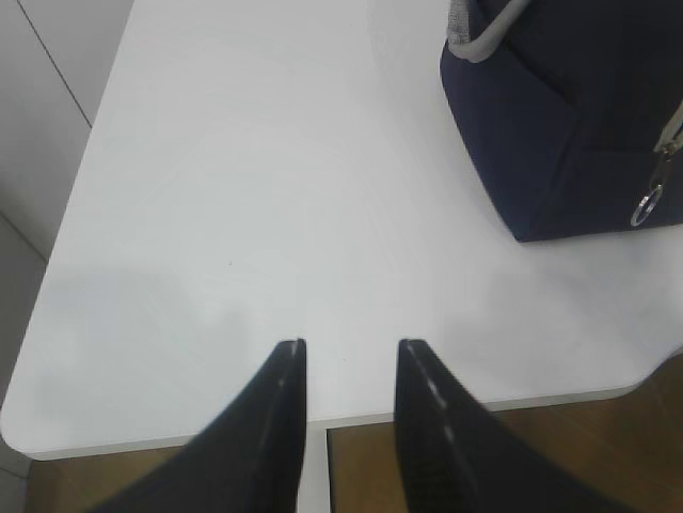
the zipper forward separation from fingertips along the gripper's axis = 8.0 inches
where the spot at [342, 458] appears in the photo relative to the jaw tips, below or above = below
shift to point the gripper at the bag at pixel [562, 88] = right by 4.9 inches and up by 1.8 inches
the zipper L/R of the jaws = right
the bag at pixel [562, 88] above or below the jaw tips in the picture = above
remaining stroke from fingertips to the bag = 8.5 inches
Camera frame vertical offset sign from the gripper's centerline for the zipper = up
